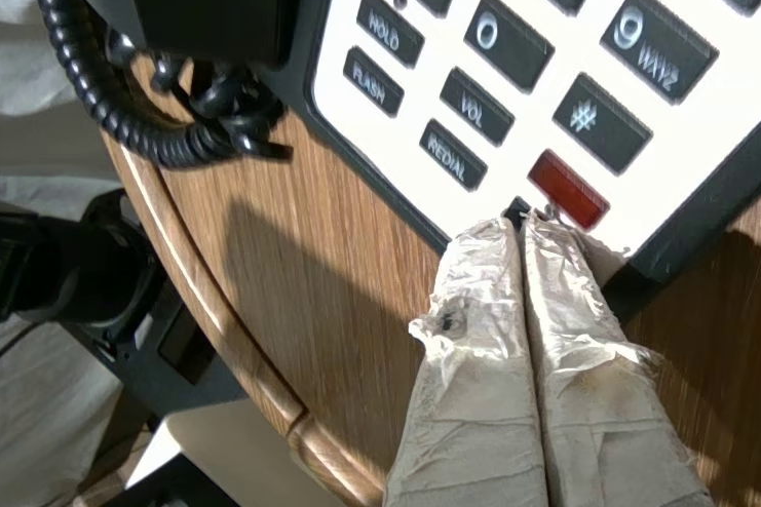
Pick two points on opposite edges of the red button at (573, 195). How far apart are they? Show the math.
Physical size ≈ 1.4 cm
Opposite edges: (536, 162), (599, 219)
Size in pixels = √((599 - 536)² + (219 - 162)²) = 85 px
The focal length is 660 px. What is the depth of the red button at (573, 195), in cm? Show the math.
Depth = focal length · physical size / size in pixels = 660 · 1.4 / 85 = 10.9 cm
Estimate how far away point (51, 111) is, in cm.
52.1
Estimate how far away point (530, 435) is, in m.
0.080
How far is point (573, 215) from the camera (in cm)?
11.3
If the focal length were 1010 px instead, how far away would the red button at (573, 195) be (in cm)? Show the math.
Depth = focal length · physical size / size in pixels = 1010 · 1.4 / 85 = 16.6 cm
